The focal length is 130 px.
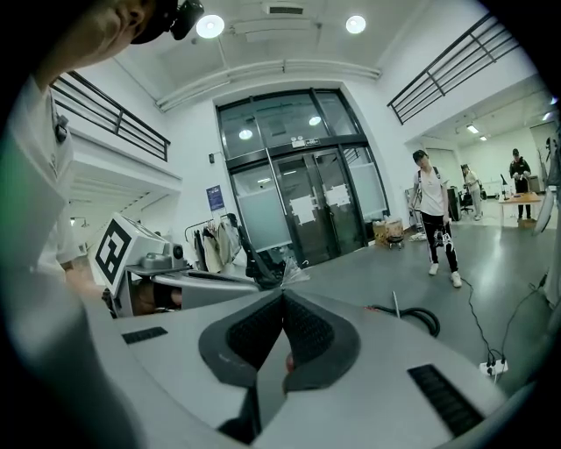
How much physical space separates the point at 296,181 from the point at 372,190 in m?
1.882

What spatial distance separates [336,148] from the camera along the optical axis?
2.744 meters

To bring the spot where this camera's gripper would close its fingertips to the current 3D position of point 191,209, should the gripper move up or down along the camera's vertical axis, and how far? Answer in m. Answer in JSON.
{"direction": "up", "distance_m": 0.345}

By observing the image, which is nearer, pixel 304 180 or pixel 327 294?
pixel 327 294

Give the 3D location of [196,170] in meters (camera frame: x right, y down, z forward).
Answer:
(-1.718, -1.075, 2.282)

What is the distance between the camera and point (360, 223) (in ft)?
8.994

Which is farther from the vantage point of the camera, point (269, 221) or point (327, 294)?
point (269, 221)

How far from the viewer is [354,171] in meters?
2.793

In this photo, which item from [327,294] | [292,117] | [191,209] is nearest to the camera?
[327,294]

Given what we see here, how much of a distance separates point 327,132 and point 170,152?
371.3 centimetres

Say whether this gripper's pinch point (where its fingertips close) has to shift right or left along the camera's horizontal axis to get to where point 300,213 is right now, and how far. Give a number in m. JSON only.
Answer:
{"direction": "right", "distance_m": 0.378}

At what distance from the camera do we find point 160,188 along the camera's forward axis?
6.268 ft

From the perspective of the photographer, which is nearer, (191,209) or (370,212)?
(191,209)

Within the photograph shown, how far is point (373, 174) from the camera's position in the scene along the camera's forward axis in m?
2.819

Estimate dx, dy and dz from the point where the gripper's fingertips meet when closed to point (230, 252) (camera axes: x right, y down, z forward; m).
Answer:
(-0.801, 0.386, 1.870)

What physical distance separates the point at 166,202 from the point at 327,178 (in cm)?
349.0

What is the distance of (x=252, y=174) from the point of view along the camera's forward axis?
2709 millimetres

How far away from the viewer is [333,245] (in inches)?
109.45

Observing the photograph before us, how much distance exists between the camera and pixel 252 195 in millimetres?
2713

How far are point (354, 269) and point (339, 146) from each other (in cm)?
269.4

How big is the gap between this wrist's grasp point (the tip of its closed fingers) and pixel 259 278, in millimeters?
2405

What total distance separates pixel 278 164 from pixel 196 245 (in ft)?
7.345

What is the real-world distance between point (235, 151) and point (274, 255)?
2.497 m

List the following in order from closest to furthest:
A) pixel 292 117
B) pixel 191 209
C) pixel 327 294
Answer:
1. pixel 327 294
2. pixel 191 209
3. pixel 292 117

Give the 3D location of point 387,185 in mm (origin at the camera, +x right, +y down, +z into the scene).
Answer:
(2530, -929, 2626)

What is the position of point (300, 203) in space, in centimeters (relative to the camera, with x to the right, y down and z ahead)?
(37.2, -44.4, 274.2)

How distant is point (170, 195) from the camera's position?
2248mm
